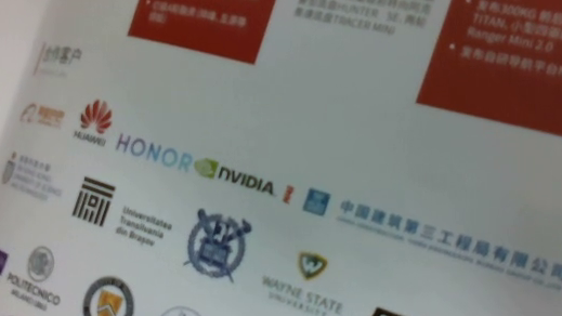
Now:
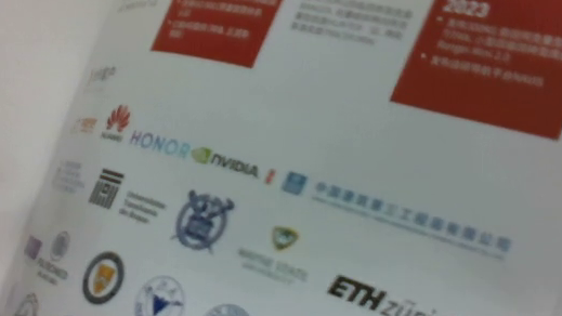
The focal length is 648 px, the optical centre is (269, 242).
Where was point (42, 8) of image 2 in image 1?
out of view
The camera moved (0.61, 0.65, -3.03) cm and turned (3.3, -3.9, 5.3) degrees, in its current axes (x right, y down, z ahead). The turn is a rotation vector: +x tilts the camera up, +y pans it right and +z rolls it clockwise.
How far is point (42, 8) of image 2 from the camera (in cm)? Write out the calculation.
Match in image 1: out of view, so can't triangulate
Depth by eye ≈ 29.0 cm
